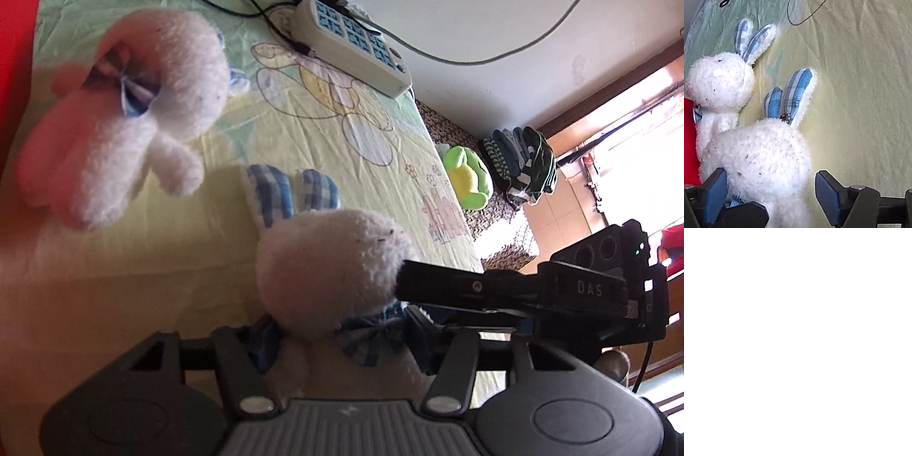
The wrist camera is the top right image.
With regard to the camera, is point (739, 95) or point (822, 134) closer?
point (822, 134)

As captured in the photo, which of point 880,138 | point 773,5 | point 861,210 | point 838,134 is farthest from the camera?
point 773,5

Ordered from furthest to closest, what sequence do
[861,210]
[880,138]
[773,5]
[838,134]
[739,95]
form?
[773,5]
[739,95]
[838,134]
[880,138]
[861,210]

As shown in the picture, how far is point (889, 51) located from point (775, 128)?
91mm

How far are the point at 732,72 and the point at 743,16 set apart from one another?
17.1 centimetres

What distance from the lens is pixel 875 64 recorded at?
0.556ft

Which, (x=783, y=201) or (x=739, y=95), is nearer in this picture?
(x=783, y=201)

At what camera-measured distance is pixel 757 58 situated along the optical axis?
0.311m

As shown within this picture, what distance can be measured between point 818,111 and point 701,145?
14.8 cm

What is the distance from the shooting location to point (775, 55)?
10.96 inches

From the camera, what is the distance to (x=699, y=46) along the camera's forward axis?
1.881ft

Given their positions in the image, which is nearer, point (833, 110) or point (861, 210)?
point (861, 210)

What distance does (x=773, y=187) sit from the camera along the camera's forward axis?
0.524 feet

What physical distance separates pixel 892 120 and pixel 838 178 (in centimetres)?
5.3

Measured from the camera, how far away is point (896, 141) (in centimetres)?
14.4

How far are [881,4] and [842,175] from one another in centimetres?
12.3

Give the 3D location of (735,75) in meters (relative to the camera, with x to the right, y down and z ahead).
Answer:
(-0.064, -0.040, 0.269)

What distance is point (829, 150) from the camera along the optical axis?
0.184 meters

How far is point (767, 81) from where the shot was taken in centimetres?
28.0

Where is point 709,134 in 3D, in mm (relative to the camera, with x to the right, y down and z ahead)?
(-95, 23, 277)

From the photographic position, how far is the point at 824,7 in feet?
0.762

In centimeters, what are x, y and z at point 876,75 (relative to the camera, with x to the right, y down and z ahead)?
(5.1, -2.5, 16.7)

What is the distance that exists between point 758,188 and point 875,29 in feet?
0.433
